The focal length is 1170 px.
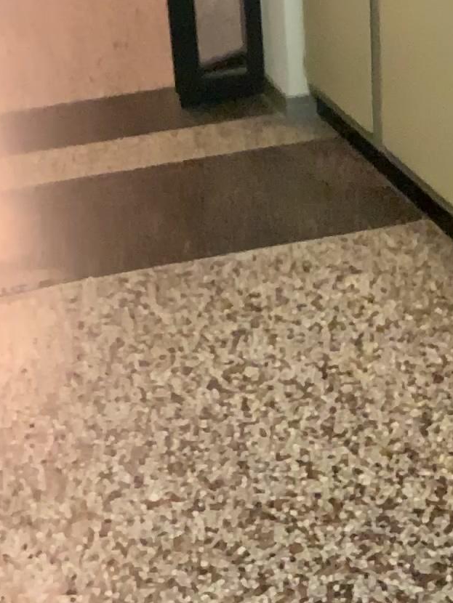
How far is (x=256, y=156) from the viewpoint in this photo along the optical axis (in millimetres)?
3736

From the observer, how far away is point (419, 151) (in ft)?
10.6

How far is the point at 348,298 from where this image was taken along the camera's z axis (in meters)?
2.90

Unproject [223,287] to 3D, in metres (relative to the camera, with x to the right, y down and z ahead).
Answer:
(-0.01, -0.04, 3.00)

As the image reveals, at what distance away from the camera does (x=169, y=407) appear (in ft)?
8.42

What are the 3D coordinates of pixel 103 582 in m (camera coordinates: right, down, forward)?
(-0.22, 0.49, 2.12)

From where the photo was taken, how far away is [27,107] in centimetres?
428

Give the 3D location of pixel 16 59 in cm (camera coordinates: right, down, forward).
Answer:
(-88, -101, 477)

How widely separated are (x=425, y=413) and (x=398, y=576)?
48 cm

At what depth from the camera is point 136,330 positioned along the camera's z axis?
2.85 m

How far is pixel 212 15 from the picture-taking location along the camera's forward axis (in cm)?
433

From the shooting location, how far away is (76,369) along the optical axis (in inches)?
107

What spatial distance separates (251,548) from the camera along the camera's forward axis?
2.16m
